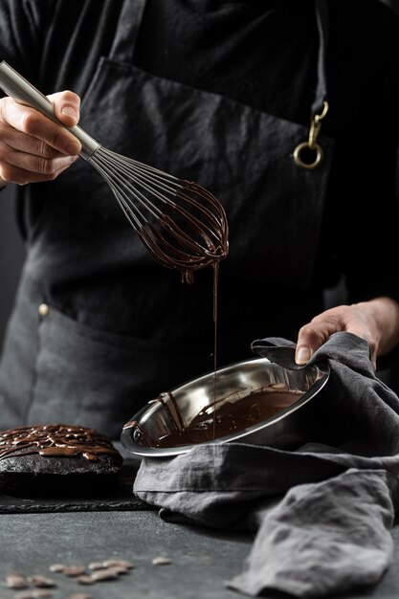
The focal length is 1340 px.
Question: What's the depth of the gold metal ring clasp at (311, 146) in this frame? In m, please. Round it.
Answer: about 1.50m

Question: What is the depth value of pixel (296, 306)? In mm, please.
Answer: about 1549mm

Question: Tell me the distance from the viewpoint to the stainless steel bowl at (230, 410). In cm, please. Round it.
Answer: about 128cm

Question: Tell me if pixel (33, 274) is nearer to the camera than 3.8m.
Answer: yep

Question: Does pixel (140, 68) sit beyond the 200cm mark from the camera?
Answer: nope

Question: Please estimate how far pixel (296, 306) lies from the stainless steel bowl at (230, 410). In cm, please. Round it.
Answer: about 30cm

